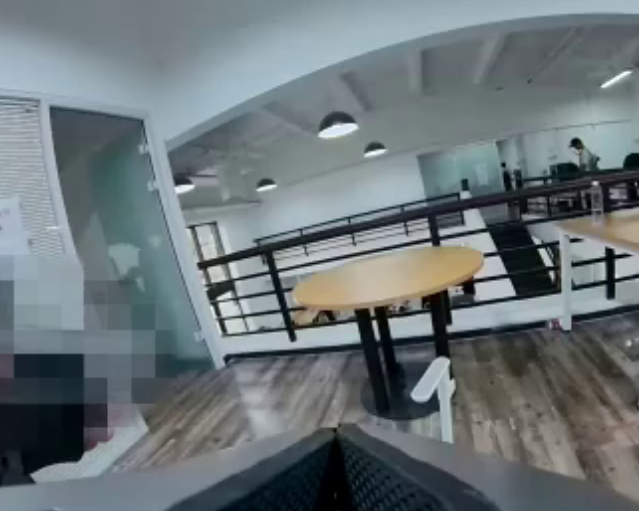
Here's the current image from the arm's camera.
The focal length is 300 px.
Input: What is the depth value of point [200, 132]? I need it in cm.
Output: About 252.9 centimeters from the camera.
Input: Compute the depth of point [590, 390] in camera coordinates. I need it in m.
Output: The camera is 1.072 meters from point [590, 390].
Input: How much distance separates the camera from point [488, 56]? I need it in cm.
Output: Estimated at 449.1 centimeters.
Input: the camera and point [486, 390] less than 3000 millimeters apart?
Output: yes
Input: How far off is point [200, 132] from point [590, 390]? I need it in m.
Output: About 3.318 meters, straight-line.
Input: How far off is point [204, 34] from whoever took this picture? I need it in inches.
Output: Roughly 87.2 inches from the viewpoint.
